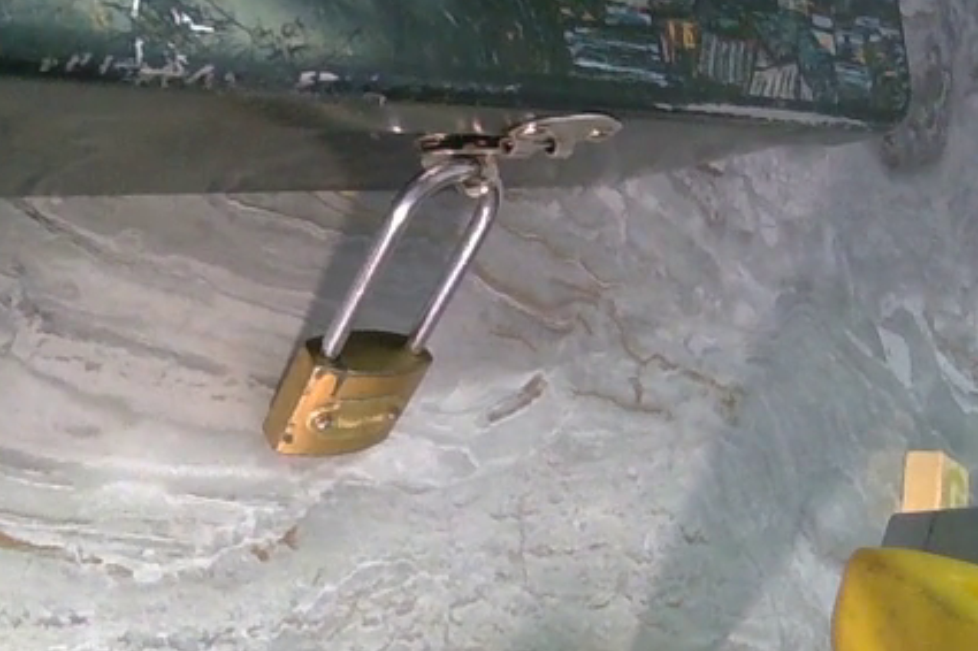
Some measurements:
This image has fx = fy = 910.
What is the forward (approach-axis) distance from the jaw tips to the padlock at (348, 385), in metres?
Around 0.084 m

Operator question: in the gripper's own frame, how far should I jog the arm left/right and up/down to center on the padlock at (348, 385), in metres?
Left 0.005 m and down 0.028 m

